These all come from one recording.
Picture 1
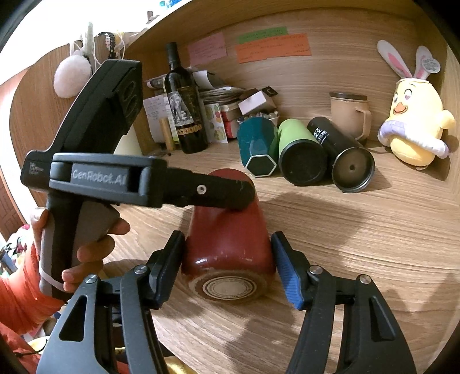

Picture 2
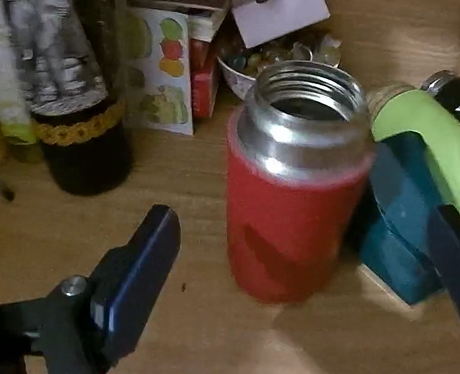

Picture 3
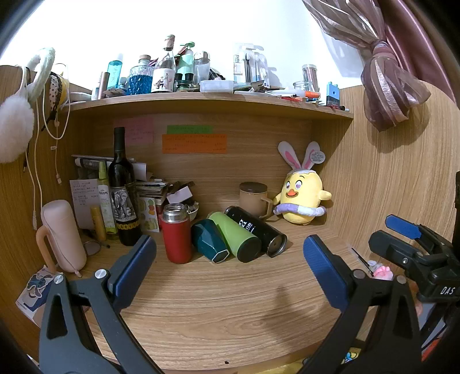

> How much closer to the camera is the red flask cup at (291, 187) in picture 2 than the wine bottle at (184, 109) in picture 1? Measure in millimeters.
241 mm
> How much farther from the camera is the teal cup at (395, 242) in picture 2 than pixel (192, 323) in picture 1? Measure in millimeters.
78 mm
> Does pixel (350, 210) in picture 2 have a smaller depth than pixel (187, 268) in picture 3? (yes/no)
yes
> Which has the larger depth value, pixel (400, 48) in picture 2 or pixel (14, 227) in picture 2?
pixel (400, 48) in picture 2
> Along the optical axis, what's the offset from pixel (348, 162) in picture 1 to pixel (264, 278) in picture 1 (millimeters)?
-86 mm
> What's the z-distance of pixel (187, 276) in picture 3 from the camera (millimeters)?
323 mm
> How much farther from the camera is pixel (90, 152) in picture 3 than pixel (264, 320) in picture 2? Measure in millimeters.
240 mm
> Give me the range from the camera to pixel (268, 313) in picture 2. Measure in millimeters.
208 mm
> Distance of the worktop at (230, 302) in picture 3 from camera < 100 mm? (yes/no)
no
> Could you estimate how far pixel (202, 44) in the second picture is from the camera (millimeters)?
259 mm
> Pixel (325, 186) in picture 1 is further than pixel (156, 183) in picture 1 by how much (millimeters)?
154 mm
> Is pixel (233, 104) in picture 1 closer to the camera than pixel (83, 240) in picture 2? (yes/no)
no
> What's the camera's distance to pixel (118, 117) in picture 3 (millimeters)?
463 mm
